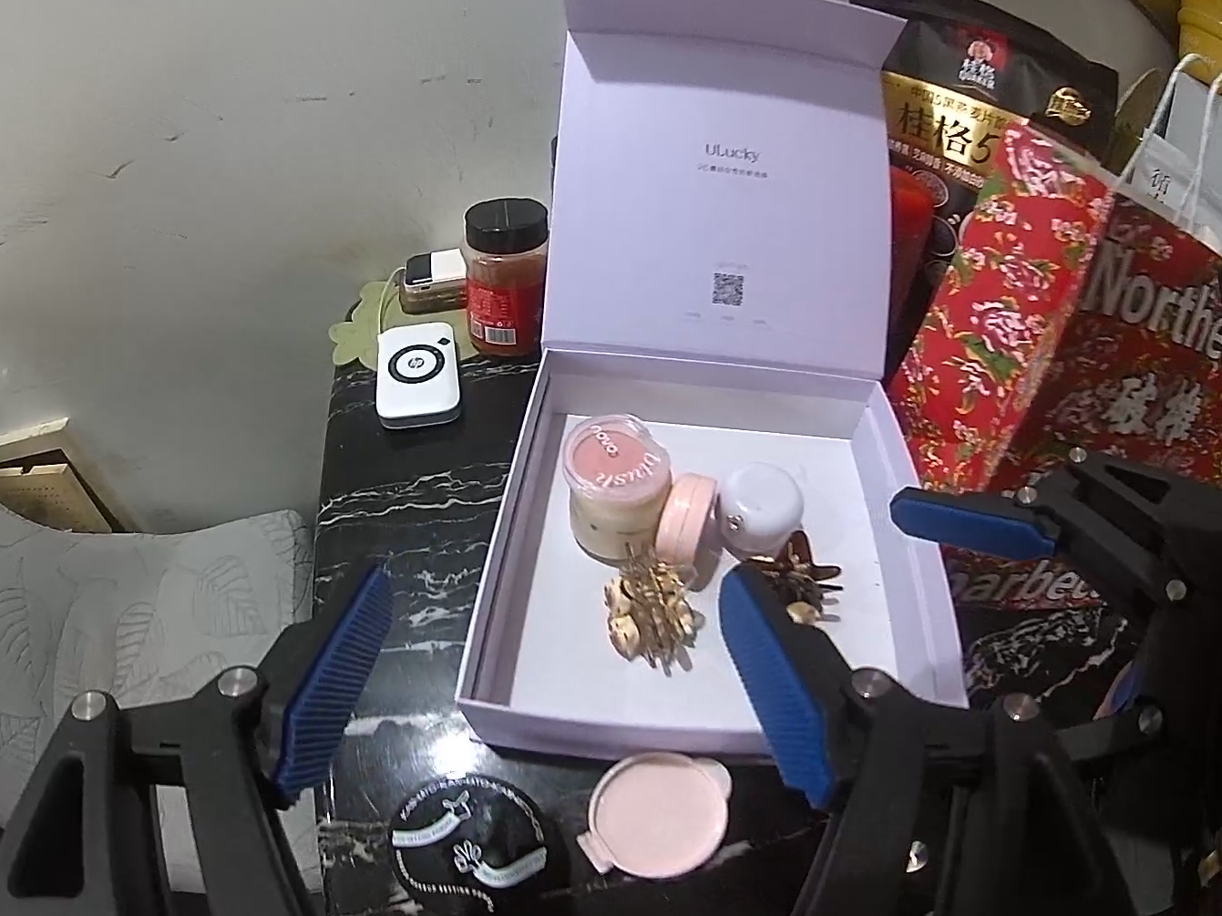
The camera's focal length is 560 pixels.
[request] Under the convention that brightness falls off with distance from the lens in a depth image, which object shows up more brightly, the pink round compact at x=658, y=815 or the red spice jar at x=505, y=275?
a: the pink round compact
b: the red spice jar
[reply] a
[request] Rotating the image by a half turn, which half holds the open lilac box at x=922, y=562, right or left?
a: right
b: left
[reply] b
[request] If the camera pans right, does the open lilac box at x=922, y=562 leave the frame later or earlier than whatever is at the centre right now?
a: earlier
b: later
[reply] b
